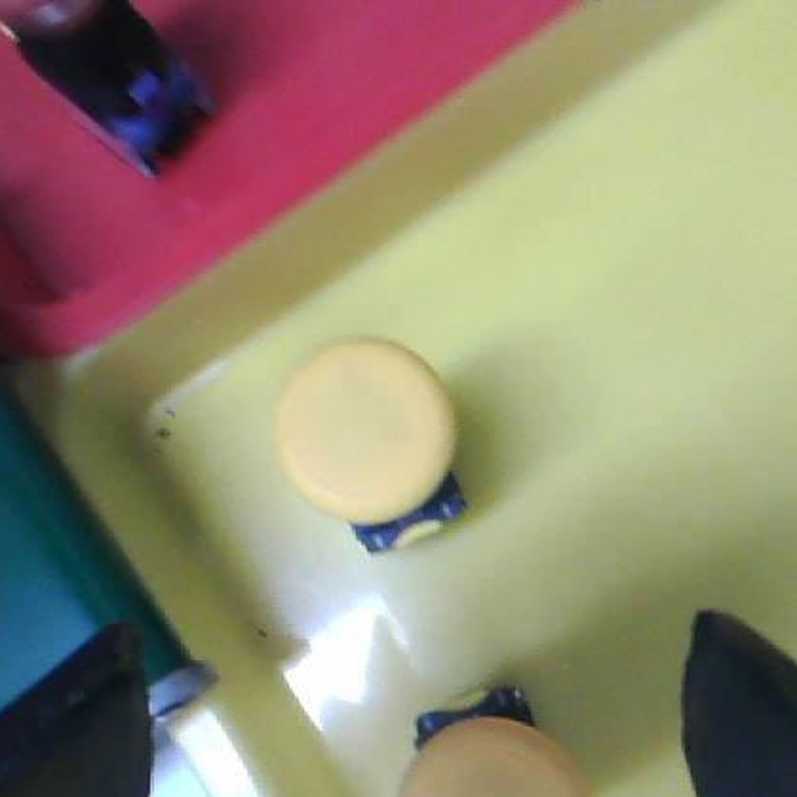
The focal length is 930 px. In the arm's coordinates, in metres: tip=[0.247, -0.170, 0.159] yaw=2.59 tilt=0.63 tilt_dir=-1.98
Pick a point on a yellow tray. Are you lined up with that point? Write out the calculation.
Yellow tray: pixel (699, 255)
Spot straight below the gripper: (483, 687)
Error right in the image ≈ 0.065 m
Error up in the image ≈ 0.119 m
Image right, in the arm's axes = (cos(yaw), sin(yaw)) = (cos(2.59), sin(2.59)) = (-0.852, 0.524)
Image up, in the arm's axes = (-sin(yaw), cos(yaw)) = (-0.524, -0.852)
Move = error right × image right + error up × image up = 0.065 × (-0.852, 0.524) + 0.119 × (-0.524, -0.852) = (-0.118, -0.067) m
Goal = tip + move = (0.247, -0.170) + (-0.118, -0.067) = (0.129, -0.237) m
Distance to move = √((-0.118)² + (-0.067)²) = 0.136 m
Lined up (within 0.02 m)? 0.136 ≥ 0.02, so no
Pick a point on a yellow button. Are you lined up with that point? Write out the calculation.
Yellow button: pixel (366, 423)
Spot straight below the gripper: (483, 687)
Error right in the image ≈ -0.020 m
Error up in the image ≈ 0.053 m
Image right, in the arm's axes = (cos(yaw), sin(yaw)) = (cos(2.59), sin(2.59)) = (-0.852, 0.524)
Image up, in the arm's axes = (-sin(yaw), cos(yaw)) = (-0.524, -0.852)
Move = error right × image right + error up × image up = -0.020 × (-0.852, 0.524) + 0.053 × (-0.524, -0.852) = (-0.011, -0.056) m
Goal = tip + move = (0.247, -0.170) + (-0.011, -0.056) = (0.236, -0.226) m
Distance to move = √((-0.011)² + (-0.056)²) = 0.057 m
Lined up (within 0.02 m)? 0.057 ≥ 0.02, so no
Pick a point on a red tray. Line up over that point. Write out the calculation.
Red tray: pixel (52, 242)
Spot straight below the gripper: (483, 687)
Error right in the image ≈ -0.126 m
Error up in the image ≈ 0.132 m
Image right, in the arm's axes = (cos(yaw), sin(yaw)) = (cos(2.59), sin(2.59)) = (-0.852, 0.524)
Image up, in the arm's axes = (-sin(yaw), cos(yaw)) = (-0.524, -0.852)
Move = error right × image right + error up × image up = -0.126 × (-0.852, 0.524) + 0.132 × (-0.524, -0.852) = (0.038, -0.178) m
Goal = tip + move = (0.247, -0.170) + (0.038, -0.178) = (0.285, -0.348) m
Distance to move = √(0.038² + (-0.178)²) = 0.182 m
Lined up already (within 0.02 m)? 0.182 ≥ 0.02, so no
